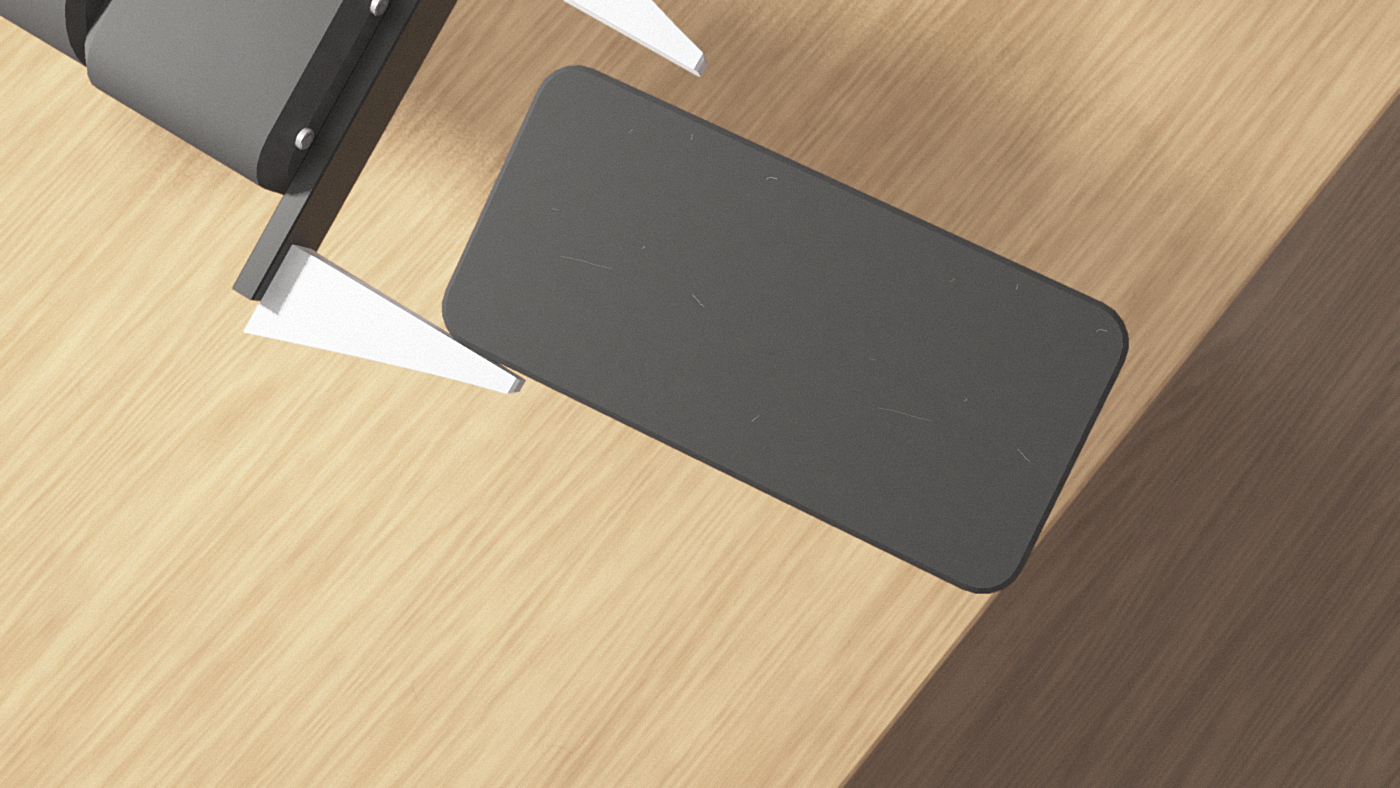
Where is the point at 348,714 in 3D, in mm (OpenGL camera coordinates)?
(-148, -135, -632)

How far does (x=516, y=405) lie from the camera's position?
26.04 inches

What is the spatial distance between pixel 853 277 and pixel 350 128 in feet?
0.39

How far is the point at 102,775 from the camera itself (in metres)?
0.63

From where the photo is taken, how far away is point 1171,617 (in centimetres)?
144.2

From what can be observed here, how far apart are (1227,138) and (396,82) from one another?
46.2 cm

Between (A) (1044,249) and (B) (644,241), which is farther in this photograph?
(A) (1044,249)

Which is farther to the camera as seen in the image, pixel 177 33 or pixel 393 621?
pixel 393 621

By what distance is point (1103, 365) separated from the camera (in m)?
0.32

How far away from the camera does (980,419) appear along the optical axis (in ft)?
1.07

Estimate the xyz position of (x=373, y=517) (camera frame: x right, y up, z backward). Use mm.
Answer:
(-141, -54, -651)

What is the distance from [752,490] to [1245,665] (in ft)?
3.12

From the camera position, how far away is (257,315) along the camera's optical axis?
1.136 feet

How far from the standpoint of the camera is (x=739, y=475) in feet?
1.09

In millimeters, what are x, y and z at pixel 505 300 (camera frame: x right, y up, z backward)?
(-44, 21, -340)

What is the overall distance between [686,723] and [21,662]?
284 mm

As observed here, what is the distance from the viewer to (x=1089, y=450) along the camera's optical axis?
65.5cm

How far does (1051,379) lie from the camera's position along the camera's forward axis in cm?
32.4

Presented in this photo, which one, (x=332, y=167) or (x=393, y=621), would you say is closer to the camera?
(x=332, y=167)

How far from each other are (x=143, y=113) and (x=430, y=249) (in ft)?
1.10

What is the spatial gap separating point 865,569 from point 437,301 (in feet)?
0.73
